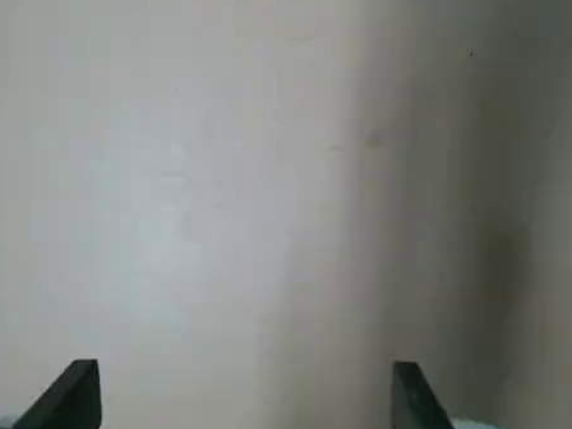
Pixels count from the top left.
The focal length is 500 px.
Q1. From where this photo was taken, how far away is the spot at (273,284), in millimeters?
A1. 606 millimeters.

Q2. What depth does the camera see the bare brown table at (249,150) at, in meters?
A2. The camera is 0.569 meters from the bare brown table at (249,150).

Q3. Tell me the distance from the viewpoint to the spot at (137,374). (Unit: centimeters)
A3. Looks like 63.3 centimeters.

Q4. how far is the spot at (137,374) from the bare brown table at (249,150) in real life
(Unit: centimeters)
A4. Somewhere around 32.4 centimeters.

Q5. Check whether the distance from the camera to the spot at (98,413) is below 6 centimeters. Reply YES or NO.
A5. NO

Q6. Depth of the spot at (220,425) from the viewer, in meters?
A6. The spot at (220,425) sits about 0.651 meters away.

